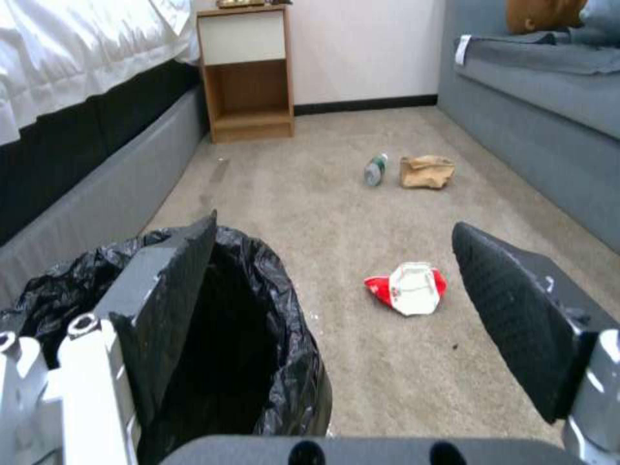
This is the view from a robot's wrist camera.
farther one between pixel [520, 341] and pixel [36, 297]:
pixel [36, 297]
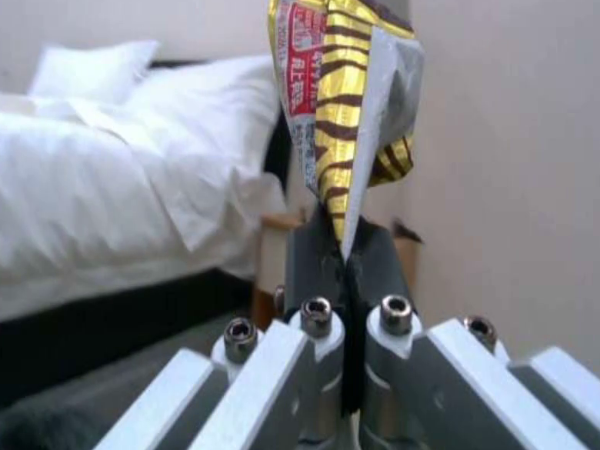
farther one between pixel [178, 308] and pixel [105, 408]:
pixel [178, 308]
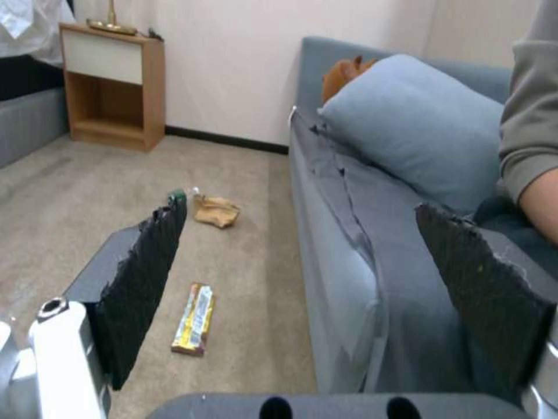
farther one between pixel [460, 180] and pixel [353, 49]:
pixel [353, 49]
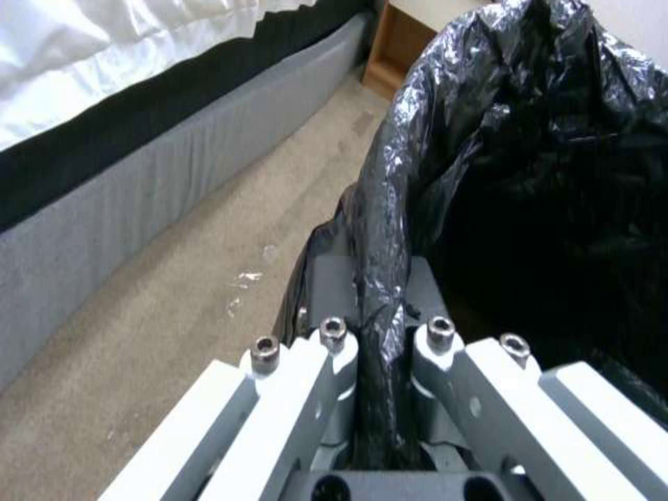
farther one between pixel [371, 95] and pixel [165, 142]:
pixel [371, 95]
